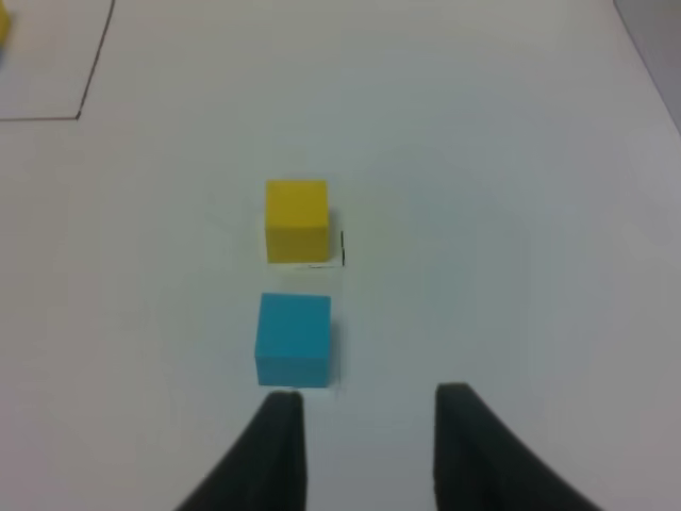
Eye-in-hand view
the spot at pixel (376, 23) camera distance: 62.7 centimetres
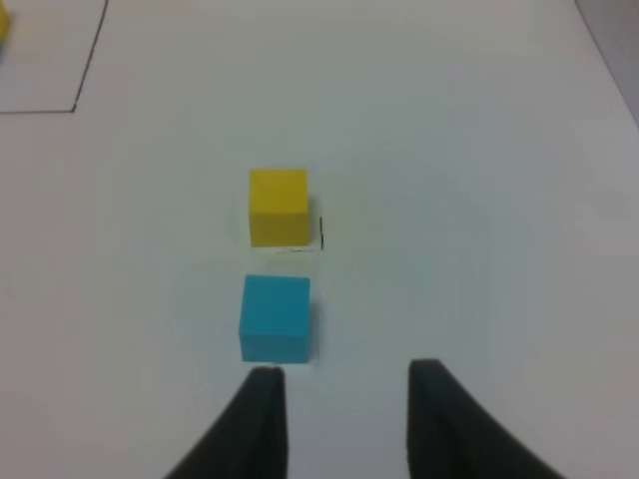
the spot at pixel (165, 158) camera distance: 49.3 centimetres
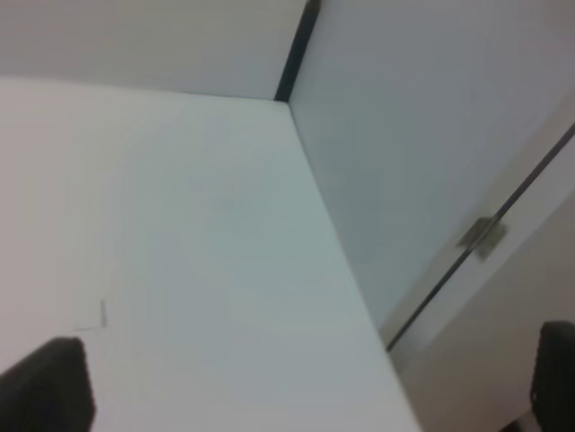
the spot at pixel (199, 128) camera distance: 76.5 centimetres
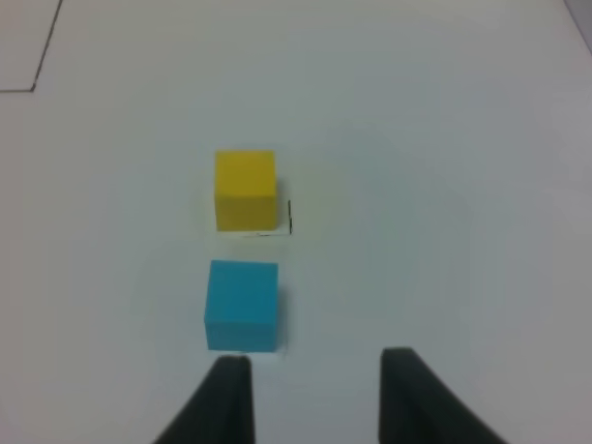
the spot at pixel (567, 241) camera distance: 45.8 centimetres
